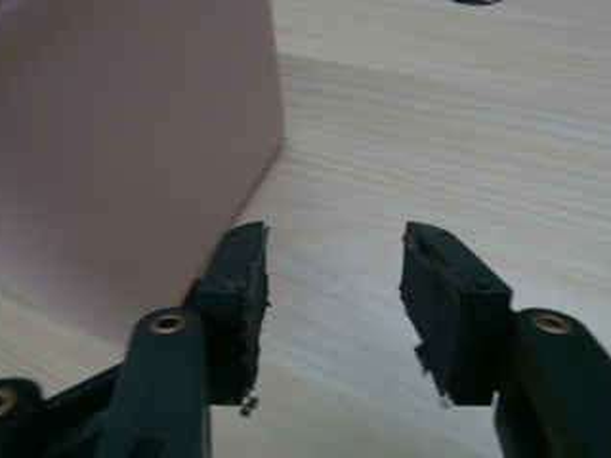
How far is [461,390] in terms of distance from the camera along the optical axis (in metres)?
0.08

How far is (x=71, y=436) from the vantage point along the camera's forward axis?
6.0 centimetres

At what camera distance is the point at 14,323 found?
177 millimetres

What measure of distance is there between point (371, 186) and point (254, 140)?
0.06 meters

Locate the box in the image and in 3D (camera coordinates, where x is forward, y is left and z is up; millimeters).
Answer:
[75,144], at (108, 61, 23)

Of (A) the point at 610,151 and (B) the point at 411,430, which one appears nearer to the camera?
(B) the point at 411,430

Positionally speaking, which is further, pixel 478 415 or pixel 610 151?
pixel 610 151

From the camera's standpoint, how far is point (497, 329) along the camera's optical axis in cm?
7.2

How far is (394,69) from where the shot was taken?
0.888ft

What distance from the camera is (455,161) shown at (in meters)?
0.22

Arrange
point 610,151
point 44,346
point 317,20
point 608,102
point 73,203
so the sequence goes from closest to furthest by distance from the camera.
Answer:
point 73,203
point 44,346
point 610,151
point 608,102
point 317,20

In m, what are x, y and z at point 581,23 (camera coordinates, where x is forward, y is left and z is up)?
(0.289, -0.192, 0.143)

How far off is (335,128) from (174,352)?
0.20 metres

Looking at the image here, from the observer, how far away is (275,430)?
0.481 ft

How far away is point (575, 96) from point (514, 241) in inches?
4.70

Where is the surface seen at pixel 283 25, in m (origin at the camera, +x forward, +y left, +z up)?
(0.314, 0.017, 0.155)

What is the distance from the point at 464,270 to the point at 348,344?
9.5 centimetres

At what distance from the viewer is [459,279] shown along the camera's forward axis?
2.95 inches
